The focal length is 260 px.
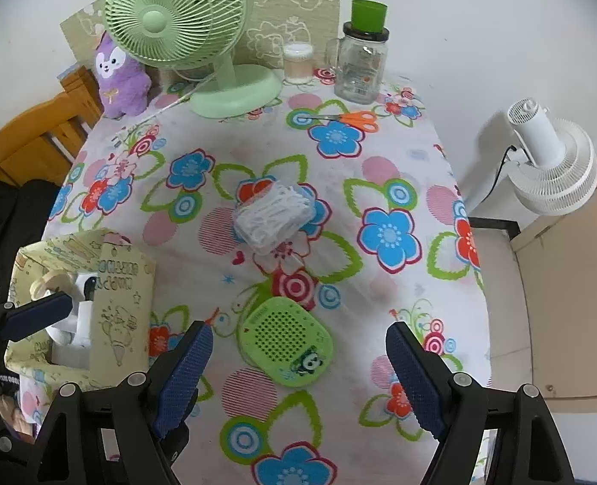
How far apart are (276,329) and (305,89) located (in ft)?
1.357

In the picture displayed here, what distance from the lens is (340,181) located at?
0.334 metres

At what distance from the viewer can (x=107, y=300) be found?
0.605 ft

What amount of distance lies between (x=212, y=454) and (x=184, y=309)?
166 mm

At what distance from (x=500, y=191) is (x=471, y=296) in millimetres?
895

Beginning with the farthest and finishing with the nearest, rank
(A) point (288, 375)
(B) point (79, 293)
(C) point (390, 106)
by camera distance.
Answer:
1. (C) point (390, 106)
2. (B) point (79, 293)
3. (A) point (288, 375)

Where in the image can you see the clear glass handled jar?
[358, 69]

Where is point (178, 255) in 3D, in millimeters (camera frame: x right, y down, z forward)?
(-144, 14, 294)

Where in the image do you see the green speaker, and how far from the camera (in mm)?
[287,345], 246 mm

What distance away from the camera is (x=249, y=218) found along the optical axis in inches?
11.45

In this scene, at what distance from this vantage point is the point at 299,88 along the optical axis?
43.1 cm

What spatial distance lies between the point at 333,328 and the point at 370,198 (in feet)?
0.546

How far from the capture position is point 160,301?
0.271m

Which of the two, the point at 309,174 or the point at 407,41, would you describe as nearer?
the point at 309,174

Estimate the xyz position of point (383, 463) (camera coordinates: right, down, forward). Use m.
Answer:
(0.089, 0.227, 0.190)

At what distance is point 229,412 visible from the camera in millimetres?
220

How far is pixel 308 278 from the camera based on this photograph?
280mm

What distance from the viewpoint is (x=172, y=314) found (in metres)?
0.264

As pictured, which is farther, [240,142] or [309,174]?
[240,142]
